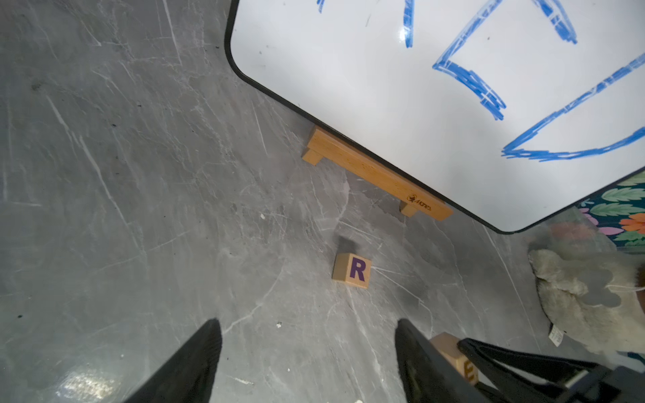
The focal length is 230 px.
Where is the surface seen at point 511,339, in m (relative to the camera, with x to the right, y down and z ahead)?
(0.314, 0.200, 0.352)

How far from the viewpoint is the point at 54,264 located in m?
0.17

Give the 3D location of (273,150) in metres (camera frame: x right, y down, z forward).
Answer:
(-0.045, -0.057, 0.264)

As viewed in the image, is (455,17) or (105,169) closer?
(455,17)

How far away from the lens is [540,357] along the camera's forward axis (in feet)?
0.47

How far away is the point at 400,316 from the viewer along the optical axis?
0.28 m

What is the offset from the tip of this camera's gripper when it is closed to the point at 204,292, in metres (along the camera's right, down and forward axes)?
(-0.098, 0.026, 0.112)

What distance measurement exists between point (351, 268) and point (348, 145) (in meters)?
0.12

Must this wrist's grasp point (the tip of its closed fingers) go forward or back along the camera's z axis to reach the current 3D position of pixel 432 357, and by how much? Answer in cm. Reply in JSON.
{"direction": "back", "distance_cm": 1.8}

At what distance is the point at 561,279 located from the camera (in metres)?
0.37

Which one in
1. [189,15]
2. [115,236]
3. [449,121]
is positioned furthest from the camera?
[189,15]

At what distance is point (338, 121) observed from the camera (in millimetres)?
229

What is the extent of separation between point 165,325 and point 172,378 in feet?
0.53

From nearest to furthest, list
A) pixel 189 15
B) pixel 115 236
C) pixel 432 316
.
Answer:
1. pixel 115 236
2. pixel 189 15
3. pixel 432 316

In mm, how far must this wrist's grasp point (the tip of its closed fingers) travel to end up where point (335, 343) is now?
176

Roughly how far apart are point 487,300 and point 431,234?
137mm

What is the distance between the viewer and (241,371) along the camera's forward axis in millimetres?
205

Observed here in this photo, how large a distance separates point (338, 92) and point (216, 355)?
20.5 cm

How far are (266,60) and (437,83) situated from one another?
152 mm

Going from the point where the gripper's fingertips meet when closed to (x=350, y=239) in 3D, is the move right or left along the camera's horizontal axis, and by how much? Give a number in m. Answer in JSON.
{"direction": "right", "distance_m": 0.048}

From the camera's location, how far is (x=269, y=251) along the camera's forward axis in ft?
0.78

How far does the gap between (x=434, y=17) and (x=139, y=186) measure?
277 mm

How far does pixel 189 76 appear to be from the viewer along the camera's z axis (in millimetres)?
245

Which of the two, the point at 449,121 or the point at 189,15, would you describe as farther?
the point at 189,15

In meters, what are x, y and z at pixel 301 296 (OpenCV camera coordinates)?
(-0.011, 0.093, 0.240)

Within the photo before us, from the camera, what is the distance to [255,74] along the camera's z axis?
0.21m

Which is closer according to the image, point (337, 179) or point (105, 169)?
point (105, 169)
